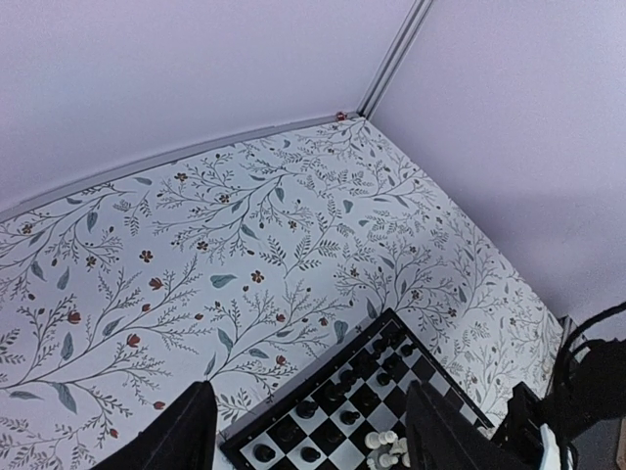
Query: Could you tell me how far to the left or right the floral table cloth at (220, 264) is from the fingers? Report lengths in centimeters.
Result: left 11.3 cm
Query: In the direction the gripper is pointing, how far off is the floral table cloth? Report lengths in centimeters.
Result: roughly 28.5 cm
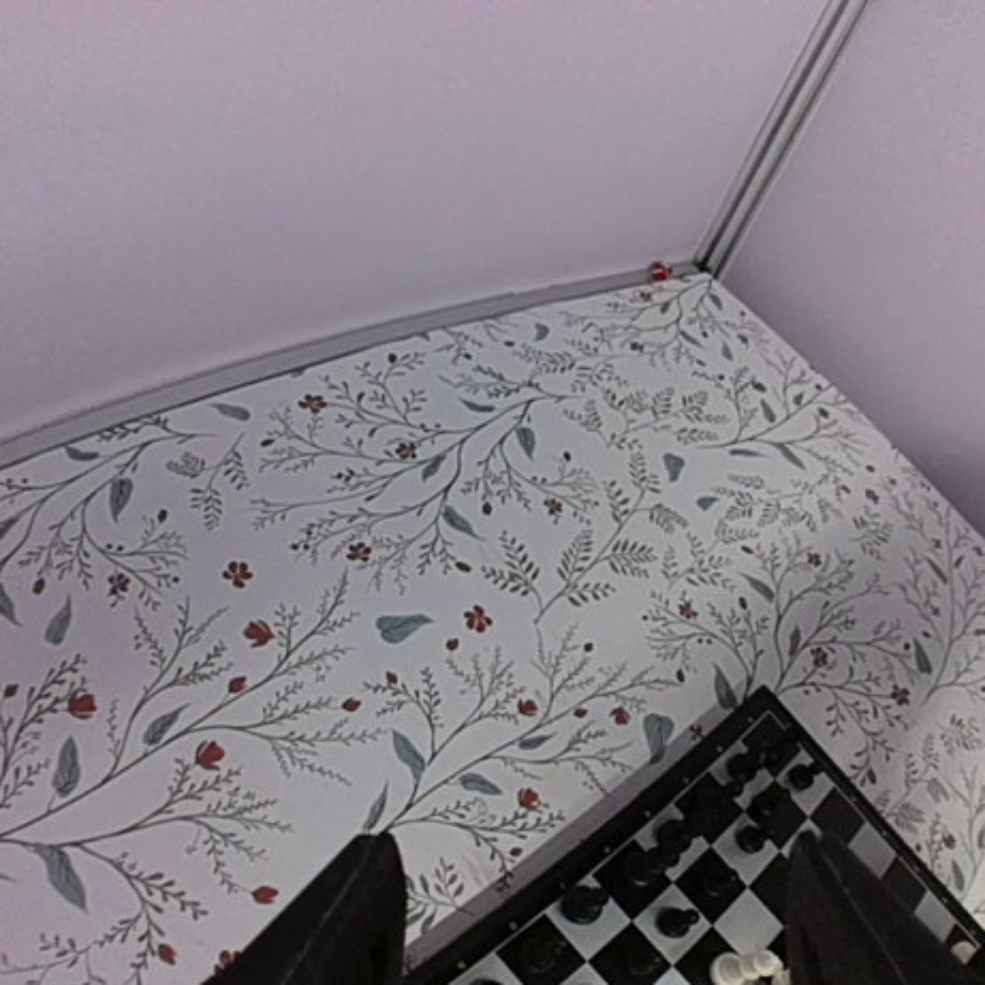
Query: Could you tell me how far to the left or right the floral table cloth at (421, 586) is from the fingers? Report lengths in centimeters.
Result: left 10.2 cm
Query: In the direction the gripper is pointing, how far off is the floral table cloth? Report lengths in centimeters.
Result: roughly 29.4 cm
